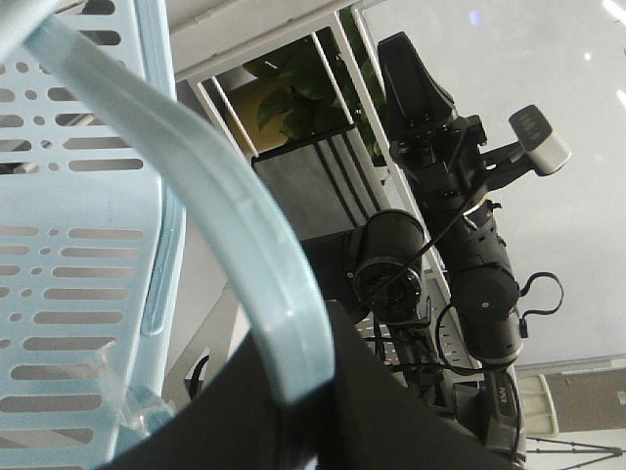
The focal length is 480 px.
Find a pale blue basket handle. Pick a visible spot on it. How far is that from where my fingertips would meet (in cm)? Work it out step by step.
Where the fingertips would meet: pixel (301, 334), depth ≈ 12.0 cm
Pale blue basket handle: pixel (234, 225), depth ≈ 7.7 cm
Ahead = object depth − fingertip depth = 7.7 − 12.0 = -4.3 cm
Right of the fingertips ≈ -1.1 cm
Down from the fingertips ≈ -2.8 cm
Distance = √(ahead² + right² + down²) = √((-4.3)² + (-1.1)² + (-2.8)²) = 5.2 cm
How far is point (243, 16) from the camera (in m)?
1.255
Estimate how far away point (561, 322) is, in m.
1.199
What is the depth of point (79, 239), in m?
0.312
